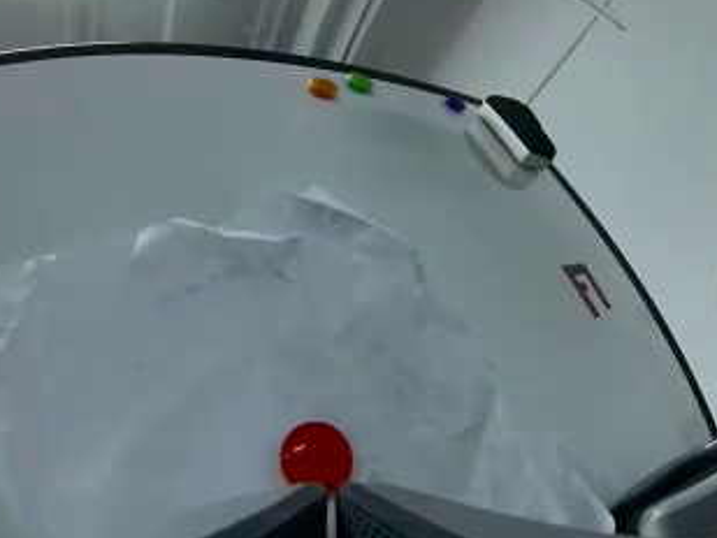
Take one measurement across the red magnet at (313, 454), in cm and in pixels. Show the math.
Real span: about 3.1 cm
Endpoints: (281, 446), (353, 464)
Span in pixels = sqrt((353 - 281)^2 + (464 - 446)^2) = 74 px
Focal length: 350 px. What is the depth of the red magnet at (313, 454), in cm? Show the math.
Distance = focal length * real span / span in pixels = 350 * 3.1 / 74 = 14.7 cm
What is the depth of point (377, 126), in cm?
30.8
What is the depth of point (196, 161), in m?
0.208
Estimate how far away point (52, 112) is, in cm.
19.3
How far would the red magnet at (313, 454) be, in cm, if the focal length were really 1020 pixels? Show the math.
Distance = focal length * real span / span in pixels = 1020 * 3.1 / 74 = 42.7 cm
